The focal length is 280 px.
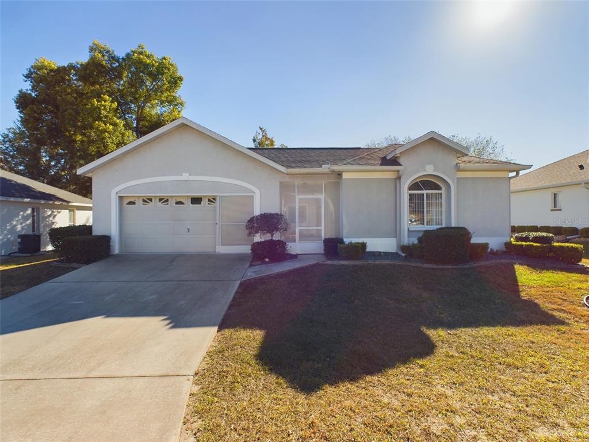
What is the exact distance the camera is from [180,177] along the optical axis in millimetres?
11547

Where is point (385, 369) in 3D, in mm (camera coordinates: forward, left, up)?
(3992, -1290, -2095)

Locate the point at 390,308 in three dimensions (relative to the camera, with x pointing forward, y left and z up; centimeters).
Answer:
(634, -216, -197)

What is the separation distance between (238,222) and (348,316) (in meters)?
7.03

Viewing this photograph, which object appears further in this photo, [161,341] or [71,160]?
[71,160]

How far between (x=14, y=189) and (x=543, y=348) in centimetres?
2223

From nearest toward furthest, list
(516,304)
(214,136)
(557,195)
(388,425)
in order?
(388,425), (516,304), (214,136), (557,195)

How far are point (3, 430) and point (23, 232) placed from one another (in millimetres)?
16692

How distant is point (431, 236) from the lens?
941 cm

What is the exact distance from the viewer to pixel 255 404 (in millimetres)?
3277

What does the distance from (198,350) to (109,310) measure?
3.25 metres

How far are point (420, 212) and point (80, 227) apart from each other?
13.9 meters

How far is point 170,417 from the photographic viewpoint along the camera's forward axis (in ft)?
10.1

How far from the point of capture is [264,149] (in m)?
15.3

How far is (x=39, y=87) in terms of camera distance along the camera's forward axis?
58.7ft

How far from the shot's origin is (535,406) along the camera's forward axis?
3.21 m

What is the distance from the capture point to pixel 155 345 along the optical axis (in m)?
4.79

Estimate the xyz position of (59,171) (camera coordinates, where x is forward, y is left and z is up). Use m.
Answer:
(26.62, 22.17, 4.64)

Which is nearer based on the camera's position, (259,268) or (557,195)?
(259,268)

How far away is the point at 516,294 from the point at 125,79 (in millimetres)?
25002

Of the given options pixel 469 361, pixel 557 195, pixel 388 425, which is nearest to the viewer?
pixel 388 425

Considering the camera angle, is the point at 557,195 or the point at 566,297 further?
the point at 557,195

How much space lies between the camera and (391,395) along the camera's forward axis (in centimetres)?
341
